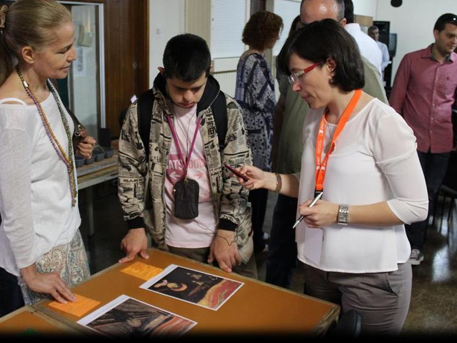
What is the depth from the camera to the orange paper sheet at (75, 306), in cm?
132.0
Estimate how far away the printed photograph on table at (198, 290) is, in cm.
142.3
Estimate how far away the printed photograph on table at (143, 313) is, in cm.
125.0
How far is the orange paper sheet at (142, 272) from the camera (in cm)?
152.1
